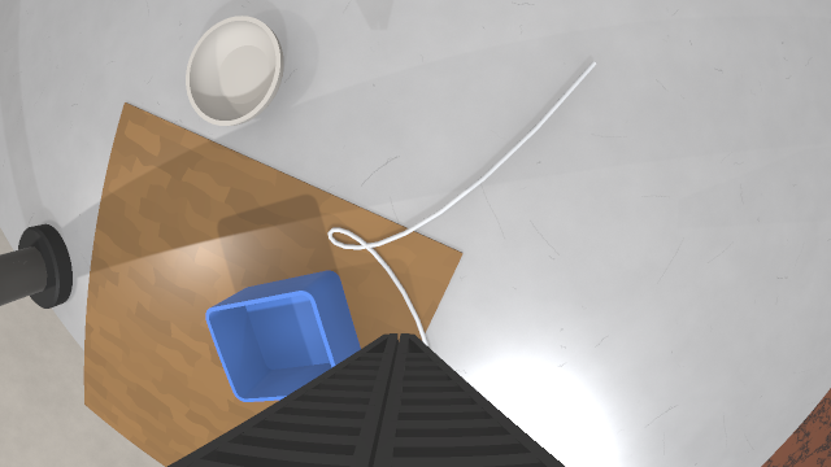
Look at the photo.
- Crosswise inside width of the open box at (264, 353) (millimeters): 66
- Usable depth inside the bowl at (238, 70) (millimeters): 19
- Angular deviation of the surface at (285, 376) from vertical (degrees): 0
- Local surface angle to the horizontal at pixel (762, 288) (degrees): 0
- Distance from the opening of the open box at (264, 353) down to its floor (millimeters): 48
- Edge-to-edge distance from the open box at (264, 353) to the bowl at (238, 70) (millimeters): 115
